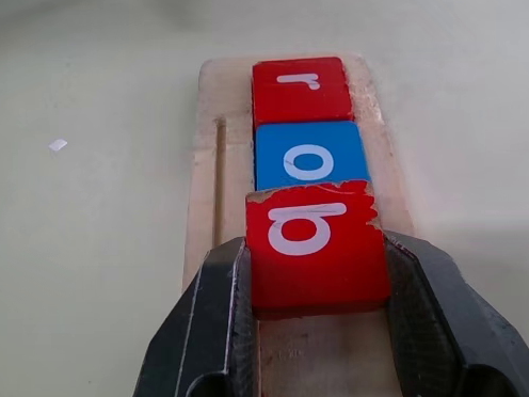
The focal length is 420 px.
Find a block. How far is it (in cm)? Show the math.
Position in the image: (315, 235)
Edge pixels: (251, 255), (383, 243)
Size in the image = sqrt((383 - 251)^2 + (255 - 243)^2) = 133 px
Real size ≈ 2.9 cm
Distance = focal length * real size / size in the image = 420 * 2.9 / 133 = 9.2 cm
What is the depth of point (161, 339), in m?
0.06
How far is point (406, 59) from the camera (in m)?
0.16
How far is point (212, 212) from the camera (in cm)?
12.1
